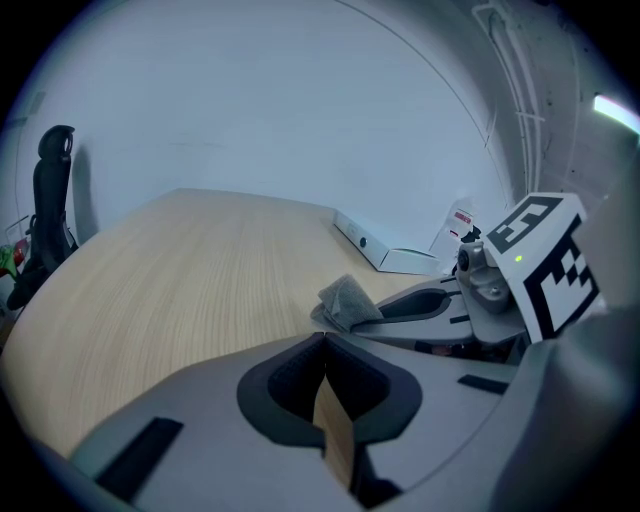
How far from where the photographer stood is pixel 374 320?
0.13 m

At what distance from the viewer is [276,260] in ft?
0.89

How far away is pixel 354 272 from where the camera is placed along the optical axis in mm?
314

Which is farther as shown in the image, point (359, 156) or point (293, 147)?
point (359, 156)

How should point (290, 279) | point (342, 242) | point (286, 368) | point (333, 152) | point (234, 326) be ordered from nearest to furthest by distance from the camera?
point (286, 368)
point (234, 326)
point (290, 279)
point (342, 242)
point (333, 152)

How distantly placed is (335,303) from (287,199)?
749 millimetres

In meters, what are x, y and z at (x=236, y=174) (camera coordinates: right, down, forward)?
(-0.453, -0.437, 0.669)

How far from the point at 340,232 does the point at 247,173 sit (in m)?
0.60

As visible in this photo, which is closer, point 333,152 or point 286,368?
point 286,368

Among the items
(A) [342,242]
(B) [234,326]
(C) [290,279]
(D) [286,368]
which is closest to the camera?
(D) [286,368]

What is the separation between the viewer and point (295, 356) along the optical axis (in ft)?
0.23

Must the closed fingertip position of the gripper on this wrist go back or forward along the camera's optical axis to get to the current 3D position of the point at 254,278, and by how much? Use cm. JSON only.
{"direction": "forward", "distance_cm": 10.7}

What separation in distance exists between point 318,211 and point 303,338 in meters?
0.67

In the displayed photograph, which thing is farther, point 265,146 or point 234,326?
point 265,146

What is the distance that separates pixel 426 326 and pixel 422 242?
1.80m

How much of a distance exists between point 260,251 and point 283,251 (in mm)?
47

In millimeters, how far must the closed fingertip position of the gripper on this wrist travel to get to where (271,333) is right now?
83

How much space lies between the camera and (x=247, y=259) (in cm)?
24.9

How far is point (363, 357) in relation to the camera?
2.79 inches

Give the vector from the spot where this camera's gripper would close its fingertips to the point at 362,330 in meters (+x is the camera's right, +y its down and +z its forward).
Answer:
(0.026, 0.010, 0.012)

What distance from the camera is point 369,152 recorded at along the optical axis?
32.87 inches

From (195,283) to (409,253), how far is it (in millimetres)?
416

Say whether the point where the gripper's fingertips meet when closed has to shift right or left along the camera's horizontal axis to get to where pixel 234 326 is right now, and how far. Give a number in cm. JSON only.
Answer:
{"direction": "left", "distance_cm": 10.5}

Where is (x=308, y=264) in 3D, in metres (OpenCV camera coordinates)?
(-0.028, 0.013, 0.290)

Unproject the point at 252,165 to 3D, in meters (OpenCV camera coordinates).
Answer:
(-0.368, -0.482, 0.675)

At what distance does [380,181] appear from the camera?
0.97m

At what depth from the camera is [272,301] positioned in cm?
19.0
